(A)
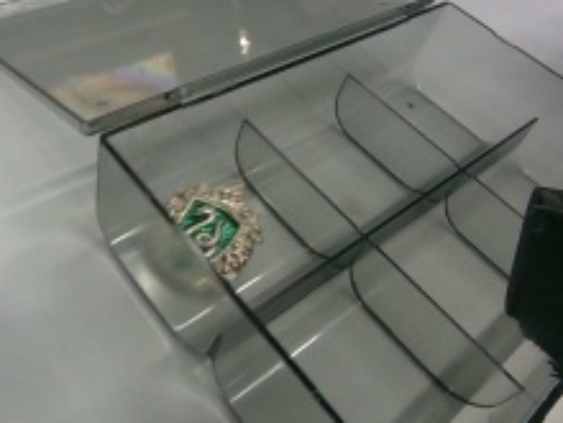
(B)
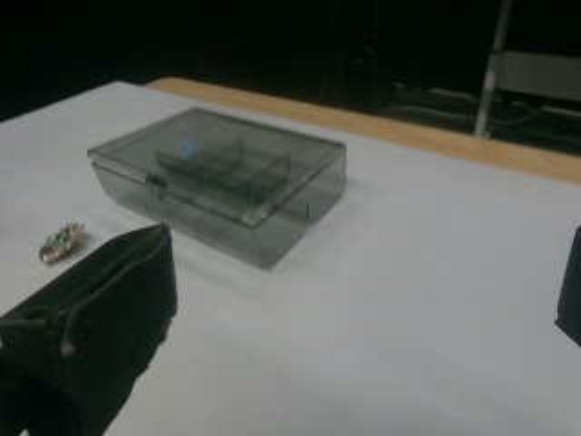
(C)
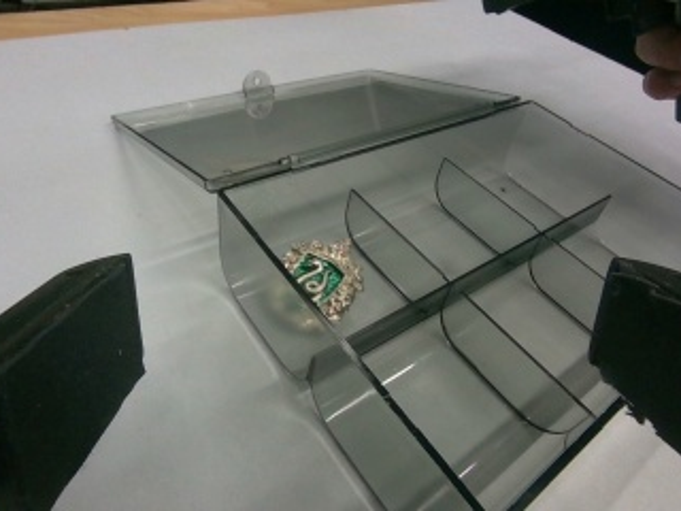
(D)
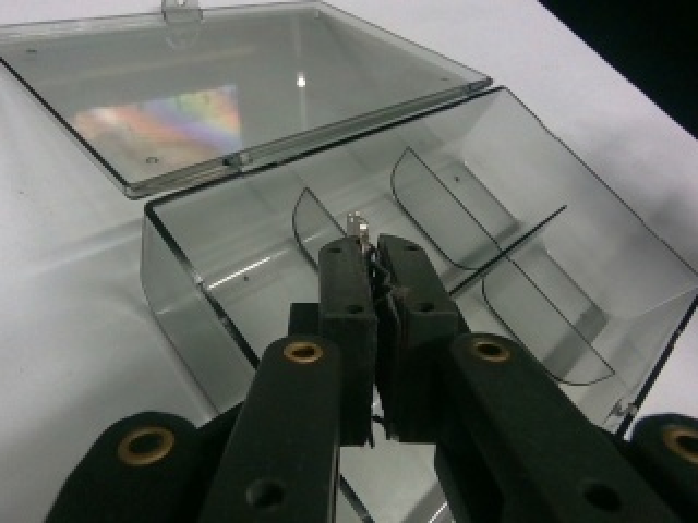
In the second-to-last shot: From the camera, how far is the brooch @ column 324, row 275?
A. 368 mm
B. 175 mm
B
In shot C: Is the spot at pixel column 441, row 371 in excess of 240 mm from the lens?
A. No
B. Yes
A
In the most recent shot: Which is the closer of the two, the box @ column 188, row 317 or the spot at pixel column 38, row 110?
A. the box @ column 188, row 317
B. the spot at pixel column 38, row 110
A
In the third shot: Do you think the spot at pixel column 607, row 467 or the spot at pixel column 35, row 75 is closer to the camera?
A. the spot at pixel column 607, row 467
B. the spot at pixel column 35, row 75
A
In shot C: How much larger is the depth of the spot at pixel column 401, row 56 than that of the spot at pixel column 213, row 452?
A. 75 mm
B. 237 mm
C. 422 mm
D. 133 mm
B
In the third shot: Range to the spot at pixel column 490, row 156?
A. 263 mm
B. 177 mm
A
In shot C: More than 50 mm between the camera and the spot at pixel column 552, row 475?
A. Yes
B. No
A
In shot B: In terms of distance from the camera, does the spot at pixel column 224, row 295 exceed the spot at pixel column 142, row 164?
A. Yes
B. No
B
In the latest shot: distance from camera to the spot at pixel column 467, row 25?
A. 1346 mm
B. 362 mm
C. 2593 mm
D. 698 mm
B
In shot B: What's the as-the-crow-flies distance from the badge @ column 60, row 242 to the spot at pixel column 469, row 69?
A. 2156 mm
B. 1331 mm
A
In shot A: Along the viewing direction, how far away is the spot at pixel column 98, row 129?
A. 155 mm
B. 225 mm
A
